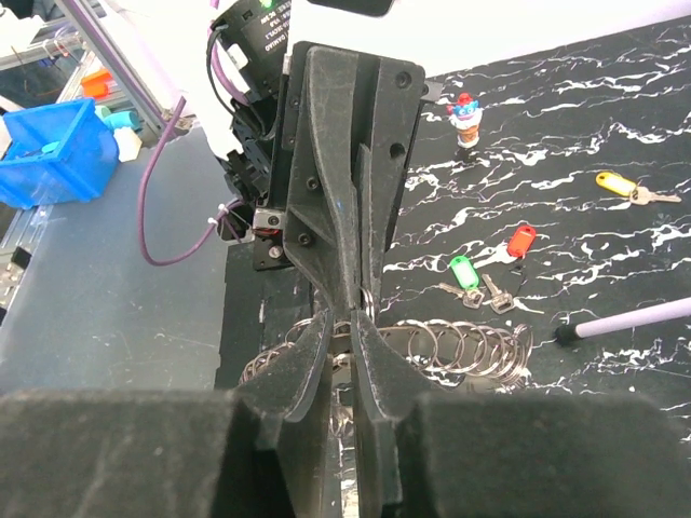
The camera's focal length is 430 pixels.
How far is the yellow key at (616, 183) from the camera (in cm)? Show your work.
Physical size ~ 4.3 cm
Endpoints: (599, 174), (631, 191)
Apparent size = sqrt((631 - 599)**2 + (191 - 174)**2) = 36 px
Depth = focal length * physical size / apparent size = 430 * 4.3 / 36 = 51.4 cm
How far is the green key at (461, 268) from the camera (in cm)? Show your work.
Physical size ~ 4.6 cm
Endpoints: (456, 257), (473, 289)
Apparent size = sqrt((473 - 456)**2 + (289 - 257)**2) = 36 px
Depth = focal length * physical size / apparent size = 430 * 4.6 / 36 = 54.9 cm
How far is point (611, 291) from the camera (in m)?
0.46
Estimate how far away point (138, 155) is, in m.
0.81
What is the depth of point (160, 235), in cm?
67.6
